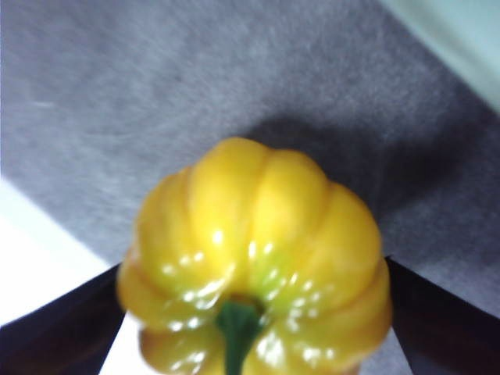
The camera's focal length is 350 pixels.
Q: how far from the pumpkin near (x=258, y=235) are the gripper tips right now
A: roughly 1.8 inches
